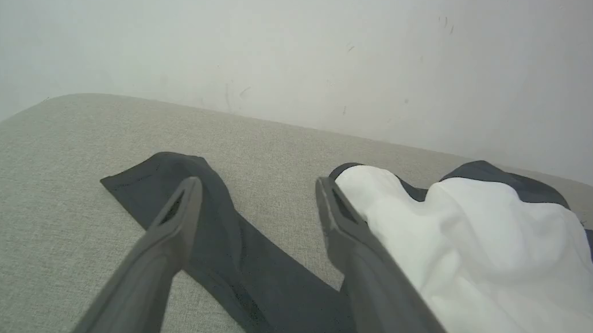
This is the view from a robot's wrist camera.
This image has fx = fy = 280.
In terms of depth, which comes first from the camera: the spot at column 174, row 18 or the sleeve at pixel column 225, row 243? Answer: the sleeve at pixel column 225, row 243
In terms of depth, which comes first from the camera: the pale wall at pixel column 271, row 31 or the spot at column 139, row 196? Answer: the spot at column 139, row 196
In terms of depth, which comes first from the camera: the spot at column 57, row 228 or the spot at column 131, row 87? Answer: the spot at column 57, row 228
